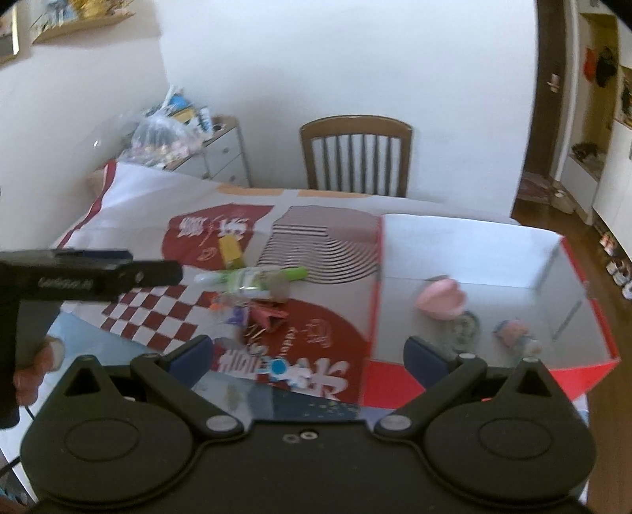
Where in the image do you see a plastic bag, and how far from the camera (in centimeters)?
[166,137], 85.0 centimeters

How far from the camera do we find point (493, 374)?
74 mm

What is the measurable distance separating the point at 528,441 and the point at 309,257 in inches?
17.00

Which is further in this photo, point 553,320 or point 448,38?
point 448,38

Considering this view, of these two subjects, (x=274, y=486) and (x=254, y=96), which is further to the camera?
(x=254, y=96)

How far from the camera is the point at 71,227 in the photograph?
0.710m

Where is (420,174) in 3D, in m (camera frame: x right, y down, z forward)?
(0.475, -0.414, 1.155)

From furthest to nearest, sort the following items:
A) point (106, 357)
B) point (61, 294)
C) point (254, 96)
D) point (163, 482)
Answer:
point (254, 96)
point (106, 357)
point (61, 294)
point (163, 482)

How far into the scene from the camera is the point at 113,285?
0.144 m

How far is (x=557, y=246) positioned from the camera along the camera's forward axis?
12.07 inches

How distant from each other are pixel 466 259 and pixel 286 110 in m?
1.043

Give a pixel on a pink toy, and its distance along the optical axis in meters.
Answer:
[440, 297], 0.349 meters

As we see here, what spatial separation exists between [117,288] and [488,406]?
18.2 cm

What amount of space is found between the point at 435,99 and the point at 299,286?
979 millimetres

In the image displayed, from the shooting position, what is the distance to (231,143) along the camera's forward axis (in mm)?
1172

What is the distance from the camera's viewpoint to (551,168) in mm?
2025

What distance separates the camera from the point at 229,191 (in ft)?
2.265

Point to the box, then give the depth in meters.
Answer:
(466, 252), 0.362 meters

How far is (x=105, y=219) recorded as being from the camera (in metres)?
0.686

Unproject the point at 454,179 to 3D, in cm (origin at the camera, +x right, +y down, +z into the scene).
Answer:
(62.5, -39.4, 112.5)
